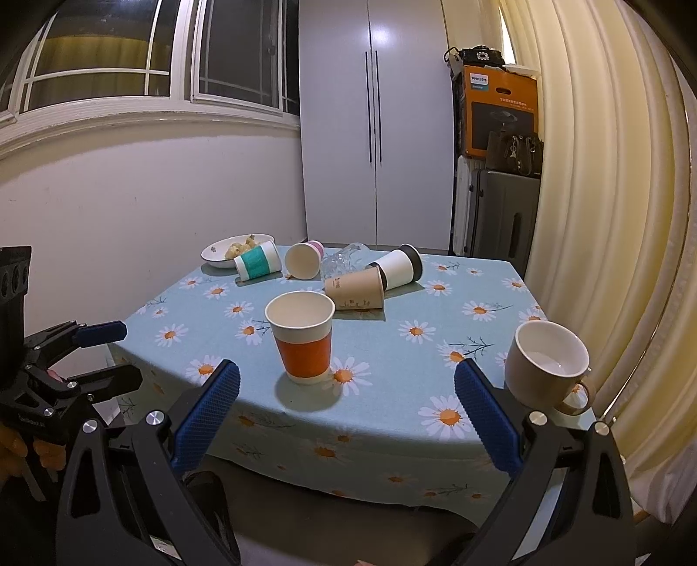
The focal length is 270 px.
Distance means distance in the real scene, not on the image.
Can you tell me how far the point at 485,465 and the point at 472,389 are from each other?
0.221 m

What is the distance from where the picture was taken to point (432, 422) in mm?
240

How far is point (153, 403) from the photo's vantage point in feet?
1.179

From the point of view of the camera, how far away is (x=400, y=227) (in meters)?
1.734

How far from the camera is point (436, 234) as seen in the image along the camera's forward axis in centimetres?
168.7

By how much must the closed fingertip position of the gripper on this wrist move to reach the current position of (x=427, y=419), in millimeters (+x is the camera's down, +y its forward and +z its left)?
(98, 115, -83)

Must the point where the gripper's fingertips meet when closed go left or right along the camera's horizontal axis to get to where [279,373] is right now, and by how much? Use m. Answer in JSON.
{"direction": "left", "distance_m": 0.083}

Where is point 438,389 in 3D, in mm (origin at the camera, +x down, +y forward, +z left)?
(115, 280, -108)

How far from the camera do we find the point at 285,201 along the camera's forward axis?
160.1 centimetres

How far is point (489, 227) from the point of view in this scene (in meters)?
1.115

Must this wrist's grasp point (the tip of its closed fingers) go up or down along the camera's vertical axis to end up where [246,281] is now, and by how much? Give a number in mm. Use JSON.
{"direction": "up", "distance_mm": 55}

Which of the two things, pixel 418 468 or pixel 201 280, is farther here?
pixel 201 280

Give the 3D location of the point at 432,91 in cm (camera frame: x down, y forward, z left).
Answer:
(-122.4, 125.6, -53.9)

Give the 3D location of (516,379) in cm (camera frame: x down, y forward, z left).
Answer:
(9.6, 23.2, -18.3)

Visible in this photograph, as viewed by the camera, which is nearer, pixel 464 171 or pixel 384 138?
pixel 464 171

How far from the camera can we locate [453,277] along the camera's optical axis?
0.533 m

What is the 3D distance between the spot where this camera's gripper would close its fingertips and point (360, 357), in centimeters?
21.7

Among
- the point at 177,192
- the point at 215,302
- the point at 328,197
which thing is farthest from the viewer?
the point at 328,197

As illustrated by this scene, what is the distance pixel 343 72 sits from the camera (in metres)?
1.314

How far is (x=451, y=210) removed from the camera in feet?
5.213

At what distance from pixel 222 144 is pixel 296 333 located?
1098 millimetres

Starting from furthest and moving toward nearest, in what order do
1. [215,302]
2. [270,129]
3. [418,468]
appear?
1. [270,129]
2. [215,302]
3. [418,468]

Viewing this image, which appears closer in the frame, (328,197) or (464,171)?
(464,171)

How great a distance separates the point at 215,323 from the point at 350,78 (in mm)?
1703

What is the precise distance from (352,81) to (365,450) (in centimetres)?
186.2

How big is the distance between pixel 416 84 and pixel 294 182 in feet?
3.431

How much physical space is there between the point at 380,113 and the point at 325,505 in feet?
6.168
